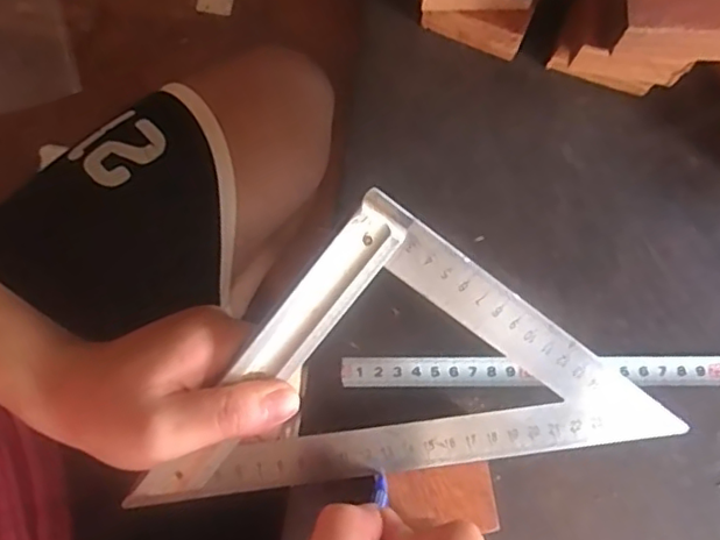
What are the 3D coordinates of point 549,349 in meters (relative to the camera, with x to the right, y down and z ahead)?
(0.087, 0.036, 0.308)

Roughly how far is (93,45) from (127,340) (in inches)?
46.89

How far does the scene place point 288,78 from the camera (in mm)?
613

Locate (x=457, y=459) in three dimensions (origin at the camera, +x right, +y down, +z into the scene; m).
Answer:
(0.046, 0.090, 0.322)

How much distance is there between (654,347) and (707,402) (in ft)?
0.131

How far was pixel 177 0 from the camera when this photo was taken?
129.2 cm

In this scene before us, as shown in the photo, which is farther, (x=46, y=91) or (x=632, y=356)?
(x=46, y=91)

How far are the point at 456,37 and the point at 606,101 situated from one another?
0.308 ft

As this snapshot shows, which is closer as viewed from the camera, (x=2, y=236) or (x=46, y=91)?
(x=2, y=236)

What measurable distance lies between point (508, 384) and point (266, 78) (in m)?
0.389

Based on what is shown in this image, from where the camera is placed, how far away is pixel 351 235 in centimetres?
27.9

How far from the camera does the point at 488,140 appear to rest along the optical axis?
378 millimetres

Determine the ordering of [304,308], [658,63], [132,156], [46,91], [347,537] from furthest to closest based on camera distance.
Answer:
[46,91], [132,156], [658,63], [304,308], [347,537]

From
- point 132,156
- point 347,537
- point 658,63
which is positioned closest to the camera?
point 347,537

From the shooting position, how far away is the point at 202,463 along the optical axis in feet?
1.018

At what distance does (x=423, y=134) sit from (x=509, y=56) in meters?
0.067

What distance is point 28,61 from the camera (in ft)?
4.183

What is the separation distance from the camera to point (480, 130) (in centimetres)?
37.9

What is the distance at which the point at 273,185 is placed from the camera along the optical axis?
2.060 ft

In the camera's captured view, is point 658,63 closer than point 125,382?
No

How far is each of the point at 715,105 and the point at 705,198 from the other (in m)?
0.057

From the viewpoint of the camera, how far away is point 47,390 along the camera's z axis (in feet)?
1.003

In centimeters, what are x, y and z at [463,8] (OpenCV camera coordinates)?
(5.6, -14.2, 35.8)
